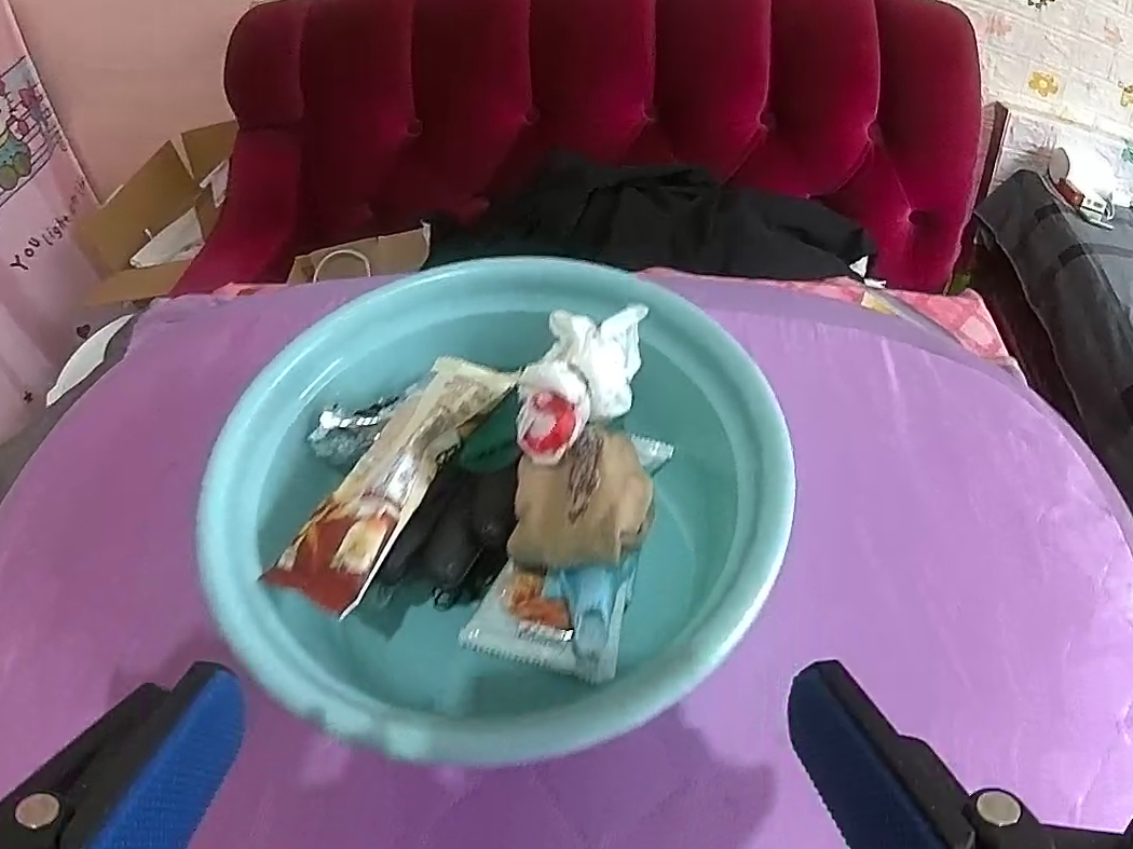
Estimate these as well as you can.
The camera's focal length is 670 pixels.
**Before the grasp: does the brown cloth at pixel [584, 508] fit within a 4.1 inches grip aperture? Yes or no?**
yes

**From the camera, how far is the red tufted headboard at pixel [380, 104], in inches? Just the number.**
36

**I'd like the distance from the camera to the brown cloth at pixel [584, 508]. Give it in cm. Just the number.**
27

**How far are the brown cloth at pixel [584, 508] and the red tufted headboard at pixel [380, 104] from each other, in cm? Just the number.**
91

